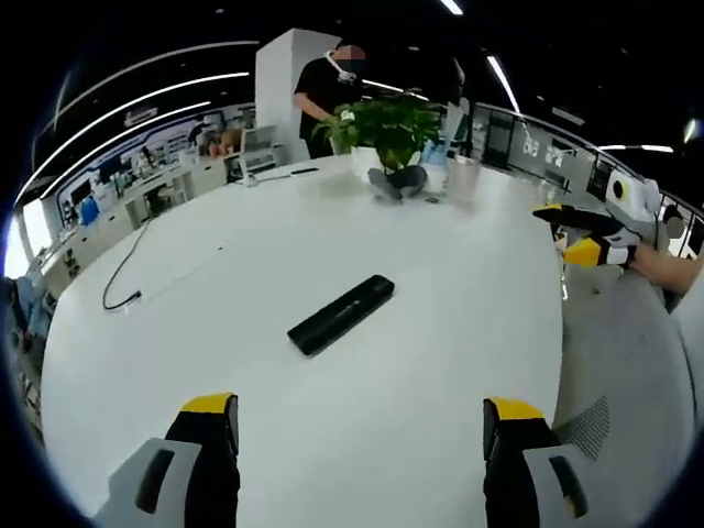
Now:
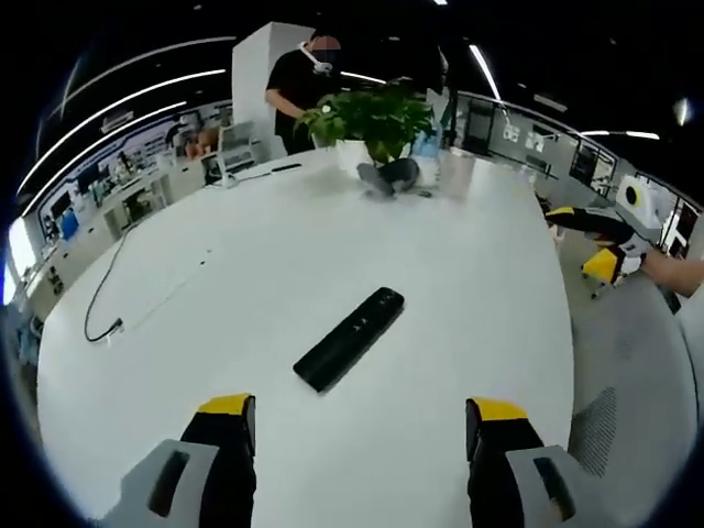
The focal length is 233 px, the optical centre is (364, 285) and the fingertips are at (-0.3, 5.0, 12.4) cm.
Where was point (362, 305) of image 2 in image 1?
[356, 288]
